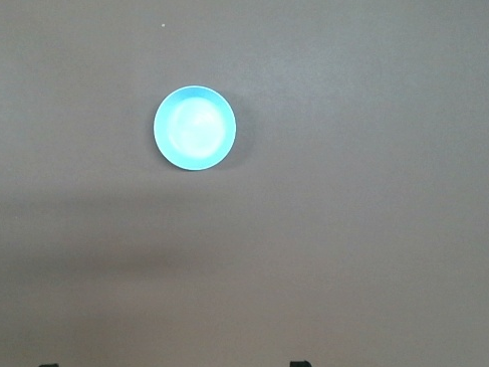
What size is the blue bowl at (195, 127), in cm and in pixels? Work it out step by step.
Physical size: about 12.2 cm
Edges: (194, 85), (194, 169)
Size in pixels = 169 - 85 = 84 px
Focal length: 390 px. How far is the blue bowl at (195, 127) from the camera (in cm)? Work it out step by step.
Distance = focal length * physical size / size in pixels = 390 * 12.2 / 84 = 56.6 cm
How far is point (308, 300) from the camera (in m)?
0.669
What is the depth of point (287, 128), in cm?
59.9
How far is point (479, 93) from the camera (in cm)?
57.1
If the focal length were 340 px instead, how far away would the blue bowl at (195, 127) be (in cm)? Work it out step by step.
Distance = focal length * physical size / size in pixels = 340 * 12.2 / 84 = 49.4 cm
